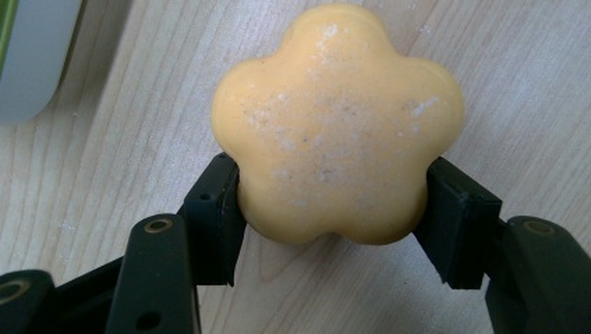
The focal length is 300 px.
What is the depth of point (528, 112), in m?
0.100
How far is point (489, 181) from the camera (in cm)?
10.4
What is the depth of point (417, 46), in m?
0.098
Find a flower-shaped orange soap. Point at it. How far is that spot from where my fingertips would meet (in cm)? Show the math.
Where the fingertips would meet: at (322, 172), depth ~ 11.2 cm
Flower-shaped orange soap: at (338, 116), depth ~ 6.1 cm
Forward = object depth - fingertip depth = 6.1 - 11.2 = -5.1 cm
Right of the fingertips ~ -0.1 cm
Down from the fingertips ~ -1.2 cm
Distance = sqrt(forward**2 + right**2 + down**2) = sqrt((-5.1)**2 + (-0.1)**2 + (-1.2)**2) = 5.2 cm
